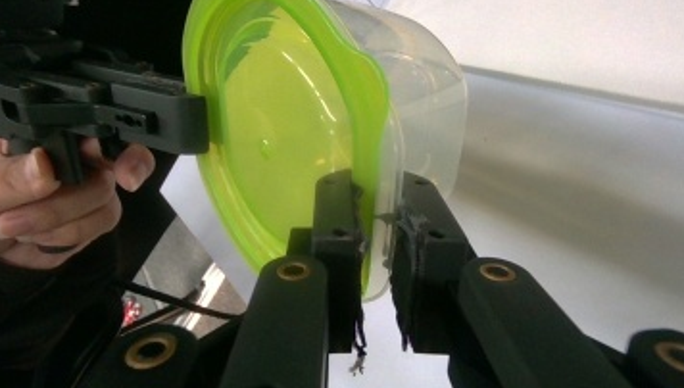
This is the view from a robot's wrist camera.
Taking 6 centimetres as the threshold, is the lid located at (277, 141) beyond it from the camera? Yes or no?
yes

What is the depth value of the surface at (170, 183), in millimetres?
536 millimetres

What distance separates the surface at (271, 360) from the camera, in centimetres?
5.2 centimetres

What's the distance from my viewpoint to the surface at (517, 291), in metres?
0.066 metres

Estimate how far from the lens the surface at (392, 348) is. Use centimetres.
26.6 centimetres

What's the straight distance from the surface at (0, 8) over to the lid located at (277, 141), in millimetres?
157 millimetres

